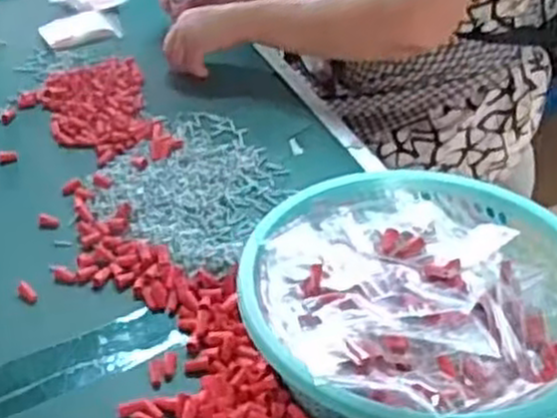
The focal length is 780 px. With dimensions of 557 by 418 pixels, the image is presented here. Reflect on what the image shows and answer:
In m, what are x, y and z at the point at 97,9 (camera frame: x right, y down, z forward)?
(-0.275, -0.298, 1.176)

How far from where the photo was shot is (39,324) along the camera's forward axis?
0.715 metres

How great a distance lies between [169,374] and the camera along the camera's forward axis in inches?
26.65

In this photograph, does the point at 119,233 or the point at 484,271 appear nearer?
the point at 484,271

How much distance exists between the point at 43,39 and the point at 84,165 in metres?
0.316

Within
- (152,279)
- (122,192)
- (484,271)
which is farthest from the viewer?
(122,192)

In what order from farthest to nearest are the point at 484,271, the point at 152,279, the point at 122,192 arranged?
1. the point at 122,192
2. the point at 152,279
3. the point at 484,271

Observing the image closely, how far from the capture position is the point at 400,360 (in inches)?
23.31

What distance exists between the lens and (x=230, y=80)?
107.7 cm

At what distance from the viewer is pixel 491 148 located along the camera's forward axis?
118.4 centimetres

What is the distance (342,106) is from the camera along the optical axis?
1.201 m

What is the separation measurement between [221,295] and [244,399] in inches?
4.61

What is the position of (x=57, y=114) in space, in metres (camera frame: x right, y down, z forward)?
(-0.282, -0.122, 0.973)

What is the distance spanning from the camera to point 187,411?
0.631 metres

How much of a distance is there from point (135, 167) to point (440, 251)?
1.212 ft

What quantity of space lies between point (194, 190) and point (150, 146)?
9.1 centimetres

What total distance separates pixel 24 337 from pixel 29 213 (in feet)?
0.594

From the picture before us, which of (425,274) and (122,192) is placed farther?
(122,192)

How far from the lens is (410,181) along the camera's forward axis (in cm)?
74.9

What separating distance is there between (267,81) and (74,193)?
1.083 ft

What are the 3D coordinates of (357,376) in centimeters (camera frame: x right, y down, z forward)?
(5.3, 11.8, 55.8)

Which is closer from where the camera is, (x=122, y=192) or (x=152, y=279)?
(x=152, y=279)

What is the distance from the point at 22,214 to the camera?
0.835m
